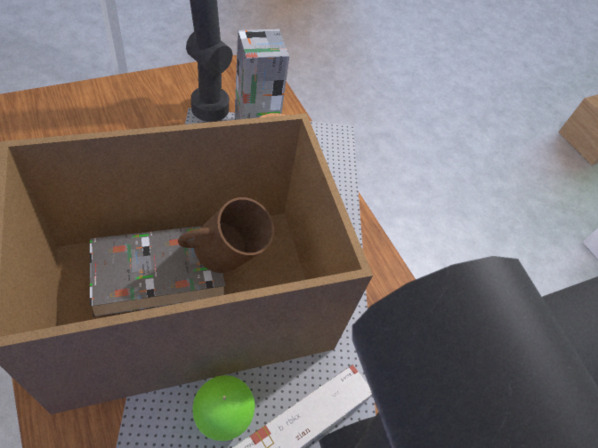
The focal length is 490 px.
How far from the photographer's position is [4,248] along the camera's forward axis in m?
0.503

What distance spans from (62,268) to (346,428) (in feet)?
1.609

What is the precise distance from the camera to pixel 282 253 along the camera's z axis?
2.596ft

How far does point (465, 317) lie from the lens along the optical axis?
0.199 meters

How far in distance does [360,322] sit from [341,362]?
0.497 metres

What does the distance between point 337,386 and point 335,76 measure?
1.893 meters

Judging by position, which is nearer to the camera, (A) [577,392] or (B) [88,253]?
(A) [577,392]

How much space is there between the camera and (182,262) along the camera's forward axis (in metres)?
0.702

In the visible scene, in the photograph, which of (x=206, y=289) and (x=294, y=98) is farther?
(x=294, y=98)

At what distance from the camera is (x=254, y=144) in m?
0.680

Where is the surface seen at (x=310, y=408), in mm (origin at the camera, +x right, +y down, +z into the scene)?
(14, 236, 624)

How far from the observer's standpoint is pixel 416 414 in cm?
19.6

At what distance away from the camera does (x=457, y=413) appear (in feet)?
0.608

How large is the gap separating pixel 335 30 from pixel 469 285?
2537 mm

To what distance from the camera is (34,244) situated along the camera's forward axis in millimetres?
617

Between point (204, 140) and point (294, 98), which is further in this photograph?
point (294, 98)

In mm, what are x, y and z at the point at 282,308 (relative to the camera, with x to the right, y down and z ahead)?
(-18, 94, 541)
